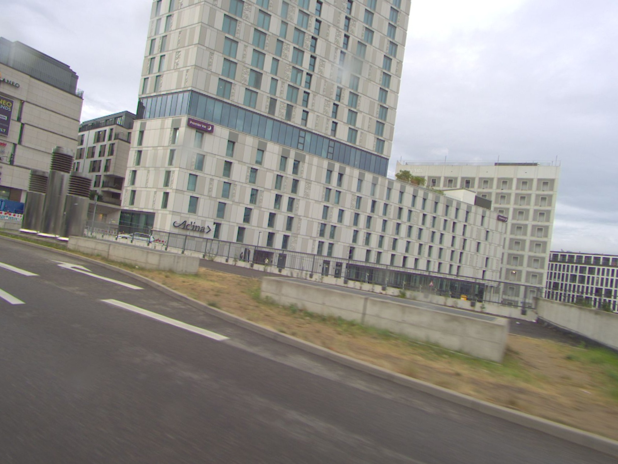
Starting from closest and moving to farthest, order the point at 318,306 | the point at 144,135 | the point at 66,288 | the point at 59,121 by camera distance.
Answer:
the point at 66,288 < the point at 318,306 < the point at 144,135 < the point at 59,121

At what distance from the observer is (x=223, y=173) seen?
5496 centimetres

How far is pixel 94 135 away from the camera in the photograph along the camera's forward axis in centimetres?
7912

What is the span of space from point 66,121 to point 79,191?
191ft

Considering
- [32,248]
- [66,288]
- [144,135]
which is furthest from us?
[144,135]

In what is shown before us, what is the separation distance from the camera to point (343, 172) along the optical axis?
215ft

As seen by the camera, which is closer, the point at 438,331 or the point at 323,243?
the point at 438,331

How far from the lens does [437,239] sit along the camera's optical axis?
7828 cm

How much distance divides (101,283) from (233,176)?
1876 inches

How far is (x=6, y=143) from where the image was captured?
56.3 metres

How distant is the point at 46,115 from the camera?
60702 millimetres

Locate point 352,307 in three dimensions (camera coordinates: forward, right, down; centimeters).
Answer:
(865, 98, 165)

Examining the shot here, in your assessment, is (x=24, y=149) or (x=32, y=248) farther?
(x=24, y=149)

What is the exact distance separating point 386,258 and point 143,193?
1688 inches

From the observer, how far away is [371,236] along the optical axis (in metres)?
69.1

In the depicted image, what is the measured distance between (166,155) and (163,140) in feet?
8.08

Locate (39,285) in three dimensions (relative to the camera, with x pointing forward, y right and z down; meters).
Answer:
(7.63, -5.50, 1.04)

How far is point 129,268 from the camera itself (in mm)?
12526

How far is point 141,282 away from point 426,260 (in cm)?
7283

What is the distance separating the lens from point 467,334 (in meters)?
7.40

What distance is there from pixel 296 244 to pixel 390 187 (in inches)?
872

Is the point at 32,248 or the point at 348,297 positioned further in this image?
the point at 32,248

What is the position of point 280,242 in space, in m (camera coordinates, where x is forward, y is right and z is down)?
(59.37, -4.42, 1.57)
